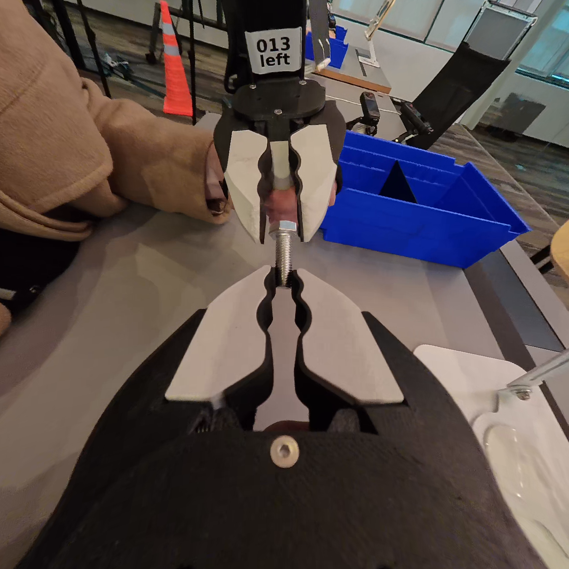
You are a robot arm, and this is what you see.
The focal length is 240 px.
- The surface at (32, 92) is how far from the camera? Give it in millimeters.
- Around 184mm.
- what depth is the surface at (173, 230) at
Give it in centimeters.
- About 34.6cm from the camera.
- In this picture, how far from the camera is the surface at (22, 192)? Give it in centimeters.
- Somewhere near 19.7cm.
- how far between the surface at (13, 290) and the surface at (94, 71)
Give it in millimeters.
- Just about 3695mm.
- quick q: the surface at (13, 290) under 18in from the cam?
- Yes.
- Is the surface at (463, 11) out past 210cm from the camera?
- Yes.
